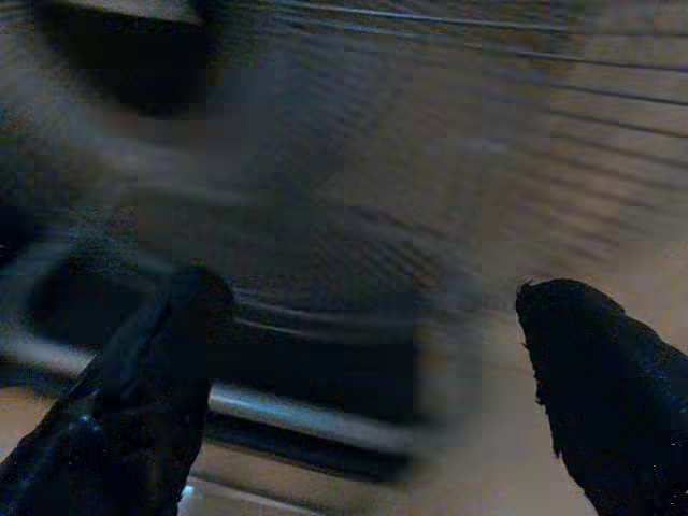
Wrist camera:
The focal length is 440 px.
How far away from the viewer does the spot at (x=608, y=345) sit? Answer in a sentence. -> In this image, the depth of the spot at (x=608, y=345) is roughly 7 cm.
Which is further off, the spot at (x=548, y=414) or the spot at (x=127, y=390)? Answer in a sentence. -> Depth comparison of the spot at (x=548, y=414) and the spot at (x=127, y=390): the farther is the spot at (x=548, y=414).
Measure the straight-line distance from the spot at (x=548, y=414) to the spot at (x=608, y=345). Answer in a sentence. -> Between the spot at (x=548, y=414) and the spot at (x=608, y=345), the distance is 2 cm.
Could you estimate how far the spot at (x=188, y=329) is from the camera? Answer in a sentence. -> Along the camera's viewing axis, the spot at (x=188, y=329) is 8 cm out.
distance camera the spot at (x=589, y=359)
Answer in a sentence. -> Measured from the camera, the spot at (x=589, y=359) is 7 cm away.
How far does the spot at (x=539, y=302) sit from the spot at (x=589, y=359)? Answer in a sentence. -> The Euclidean distance from the spot at (x=589, y=359) to the spot at (x=539, y=302) measures 2 cm.
